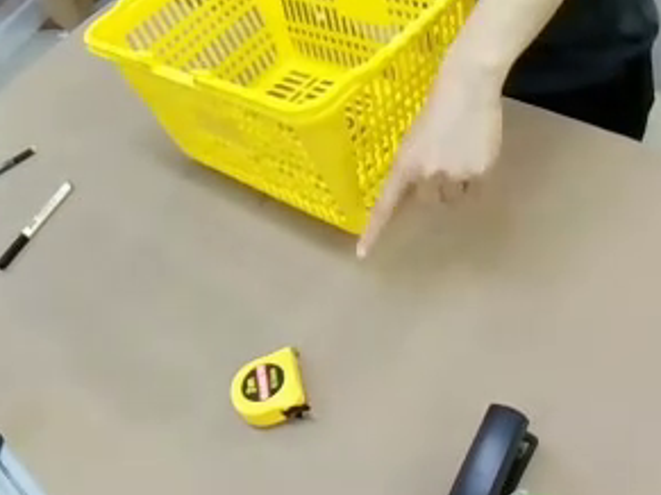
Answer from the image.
Input: distance from camera to pixel x=262, y=339? (Unit: centimeters) Just the number.
Output: 72.2
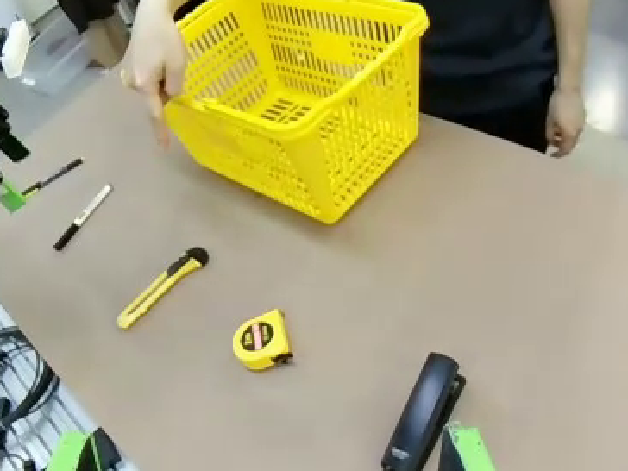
Input: distance from camera to pixel x=504, y=294? (Unit: centimeters) Just the number.
Output: 64.2
